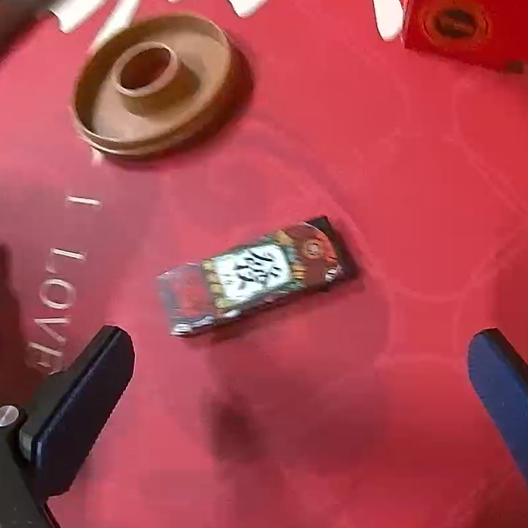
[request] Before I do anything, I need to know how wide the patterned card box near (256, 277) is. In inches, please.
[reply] 0.9 in.
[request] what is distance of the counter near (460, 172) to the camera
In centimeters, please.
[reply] 16.0 cm.
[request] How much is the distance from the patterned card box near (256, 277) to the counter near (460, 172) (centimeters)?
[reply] 9.4 cm.
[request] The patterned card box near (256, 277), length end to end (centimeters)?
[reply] 6.8 cm.
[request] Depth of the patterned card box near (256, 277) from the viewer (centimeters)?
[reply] 13.7 cm.
